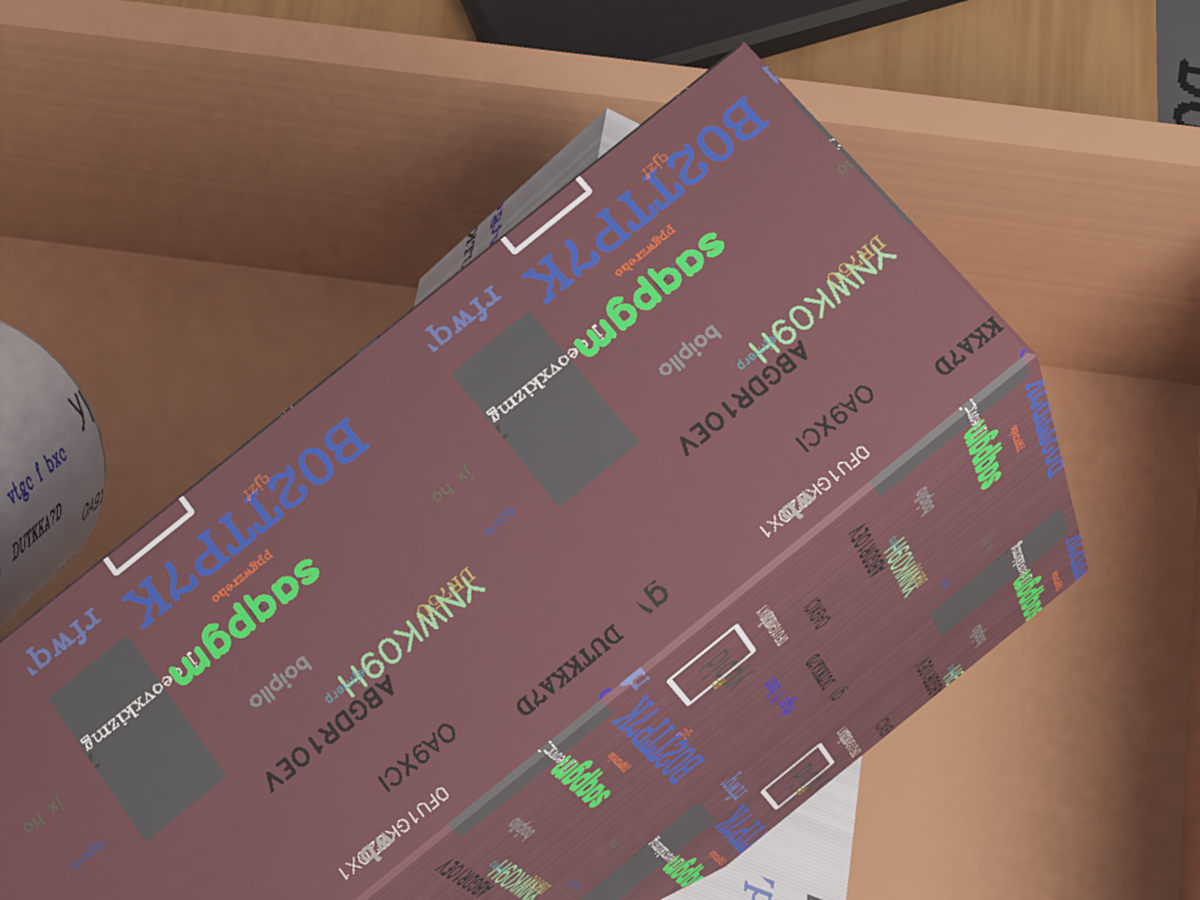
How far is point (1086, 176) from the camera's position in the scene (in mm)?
511

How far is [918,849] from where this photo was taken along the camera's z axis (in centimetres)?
51.2

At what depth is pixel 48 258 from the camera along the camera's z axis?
0.580m

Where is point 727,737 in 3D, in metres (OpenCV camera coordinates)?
(0.018, 0.040, 0.385)

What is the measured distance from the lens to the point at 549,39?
23.67 inches

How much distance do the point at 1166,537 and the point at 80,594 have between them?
25.6cm

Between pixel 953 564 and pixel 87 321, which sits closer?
pixel 953 564

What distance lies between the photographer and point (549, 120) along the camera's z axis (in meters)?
0.521

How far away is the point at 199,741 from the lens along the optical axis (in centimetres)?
35.5

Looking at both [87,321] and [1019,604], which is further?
[87,321]

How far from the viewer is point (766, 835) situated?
43.9 centimetres

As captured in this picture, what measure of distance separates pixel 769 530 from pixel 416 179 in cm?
21.5

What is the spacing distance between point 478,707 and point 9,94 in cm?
23.9

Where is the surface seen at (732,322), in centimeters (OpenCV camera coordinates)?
(1.7, -1.6, 35.7)

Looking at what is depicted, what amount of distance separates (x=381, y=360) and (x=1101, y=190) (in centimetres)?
19.5

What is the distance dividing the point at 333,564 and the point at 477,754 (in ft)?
0.108

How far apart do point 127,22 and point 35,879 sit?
21.6cm

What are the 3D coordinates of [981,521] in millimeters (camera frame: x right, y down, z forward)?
(53, 10, 383)

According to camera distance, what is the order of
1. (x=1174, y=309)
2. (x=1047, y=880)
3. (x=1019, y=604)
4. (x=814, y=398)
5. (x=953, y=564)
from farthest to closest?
(x=1174, y=309) → (x=1047, y=880) → (x=1019, y=604) → (x=953, y=564) → (x=814, y=398)

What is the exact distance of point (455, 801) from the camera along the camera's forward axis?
34.4 cm

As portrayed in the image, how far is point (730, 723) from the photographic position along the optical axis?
38.1cm

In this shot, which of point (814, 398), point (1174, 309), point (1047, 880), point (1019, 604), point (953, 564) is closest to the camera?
point (814, 398)

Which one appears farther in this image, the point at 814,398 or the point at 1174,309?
the point at 1174,309
